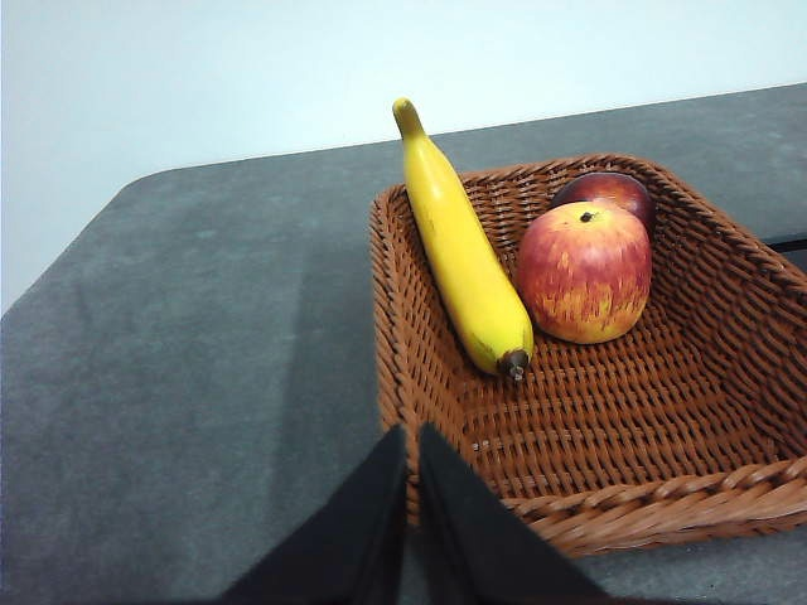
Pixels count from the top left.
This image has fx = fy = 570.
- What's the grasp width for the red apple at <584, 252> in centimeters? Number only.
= 6.7
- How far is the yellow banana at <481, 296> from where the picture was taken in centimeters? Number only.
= 29.3
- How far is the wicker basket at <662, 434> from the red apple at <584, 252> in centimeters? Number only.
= 9.2
